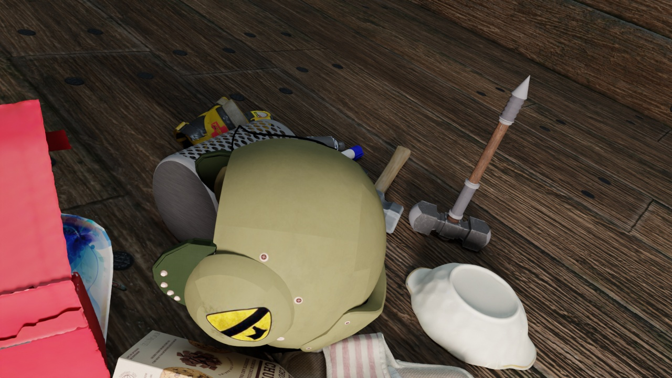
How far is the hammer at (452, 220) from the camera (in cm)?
81.4
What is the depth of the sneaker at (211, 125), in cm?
89.9
